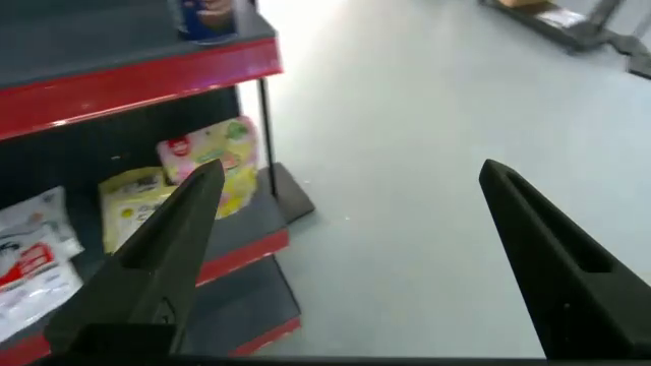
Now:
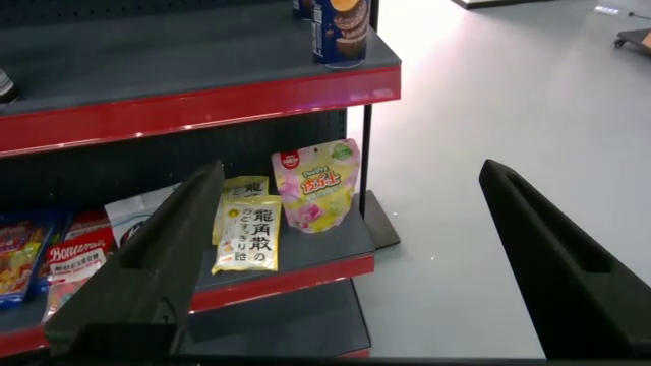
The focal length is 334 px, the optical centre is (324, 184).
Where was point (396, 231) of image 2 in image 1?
[310, 199]
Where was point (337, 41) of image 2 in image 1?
[199, 14]
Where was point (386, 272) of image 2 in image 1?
[305, 240]
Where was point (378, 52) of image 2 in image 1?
[252, 23]
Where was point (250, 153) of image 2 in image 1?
[135, 143]
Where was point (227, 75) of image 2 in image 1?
[71, 62]
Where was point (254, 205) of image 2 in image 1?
[150, 201]
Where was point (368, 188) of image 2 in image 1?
[276, 160]
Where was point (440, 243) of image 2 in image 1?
[352, 202]
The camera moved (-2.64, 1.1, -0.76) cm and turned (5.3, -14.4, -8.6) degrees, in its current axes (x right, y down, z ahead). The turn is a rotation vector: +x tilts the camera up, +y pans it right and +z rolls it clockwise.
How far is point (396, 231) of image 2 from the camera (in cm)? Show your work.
Match in image 1: (310, 199)
Lens distortion: small
Without the rotation = (310, 199) rotated by (-5.3, 14.4, 8.6) degrees = (390, 235)
Shift in x = 390 − 396 = -6 px, too small to triangulate
Estimated depth ≈ 141.8 cm
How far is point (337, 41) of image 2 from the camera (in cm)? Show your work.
Match in image 1: (199, 14)
Lens distortion: small
Without the rotation = (199, 14) rotated by (-5.3, 14.4, 8.6) degrees = (313, 49)
Shift in x = 313 − 337 = -24 px
Pixels from centre = 313 − 324 = -11 px
Depth = (focal length × move right − pixels from centre × move ahead) / shift = (334 × (-2.64) − (-11) × (-0.76)) / (-24) = (-881.76 − 8.36) / (-24) = -890.12 / (-24) = 37.1 cm
